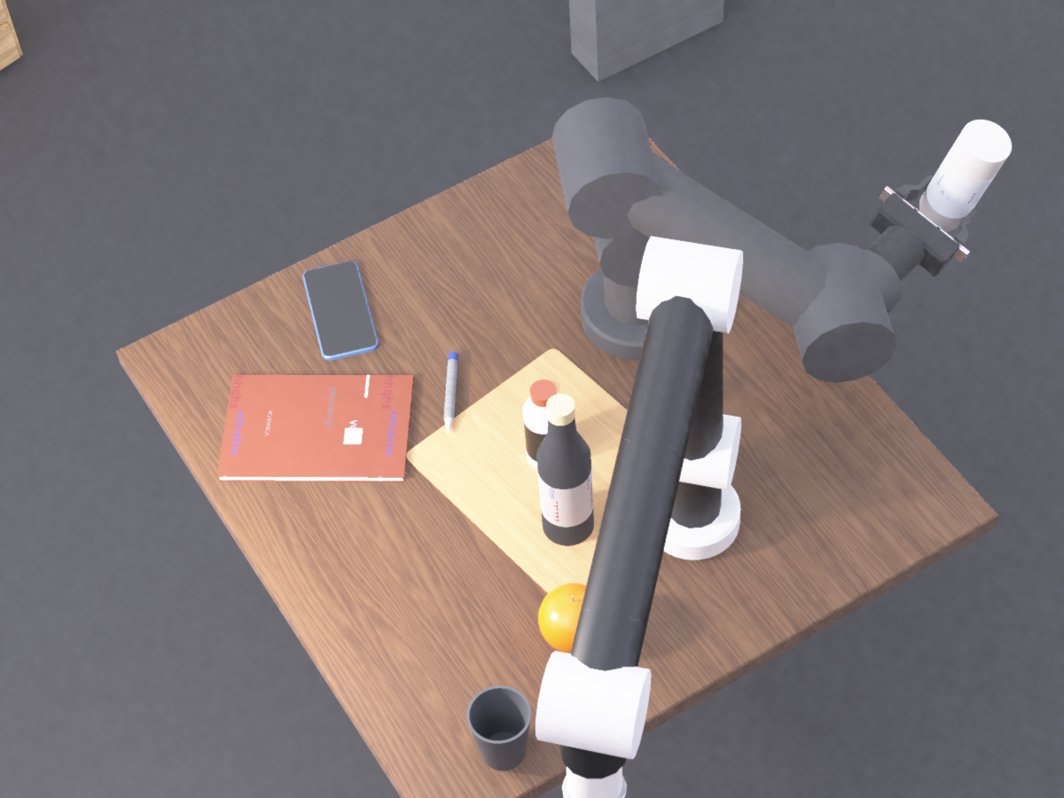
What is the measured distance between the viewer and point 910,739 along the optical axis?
120.54 inches

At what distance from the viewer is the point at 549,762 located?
2287 mm

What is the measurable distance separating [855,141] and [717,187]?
26.5 cm

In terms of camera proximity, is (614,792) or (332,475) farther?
(332,475)

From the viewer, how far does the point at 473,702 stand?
2.244 m

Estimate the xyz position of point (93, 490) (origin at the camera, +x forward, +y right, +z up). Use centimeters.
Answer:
(339.3, -69.6, -14.6)

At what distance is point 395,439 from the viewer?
100.02 inches

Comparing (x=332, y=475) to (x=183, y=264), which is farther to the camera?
(x=183, y=264)

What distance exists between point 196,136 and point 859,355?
5.868ft

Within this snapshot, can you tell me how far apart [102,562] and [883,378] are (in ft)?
4.176

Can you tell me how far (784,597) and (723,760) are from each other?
2.374 ft

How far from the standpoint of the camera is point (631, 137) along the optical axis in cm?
238.7

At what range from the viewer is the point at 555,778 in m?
2.282

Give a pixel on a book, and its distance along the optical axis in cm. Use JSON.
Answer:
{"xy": [316, 428], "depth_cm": 255.6}

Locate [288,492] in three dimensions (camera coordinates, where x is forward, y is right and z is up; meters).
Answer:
(2.514, -0.286, -0.110)

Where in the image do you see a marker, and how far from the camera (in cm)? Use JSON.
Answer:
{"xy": [450, 389], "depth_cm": 257.4}

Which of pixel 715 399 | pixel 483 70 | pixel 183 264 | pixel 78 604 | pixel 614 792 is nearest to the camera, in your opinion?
pixel 614 792

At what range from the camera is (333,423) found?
255.9cm

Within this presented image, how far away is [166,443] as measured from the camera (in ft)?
11.289
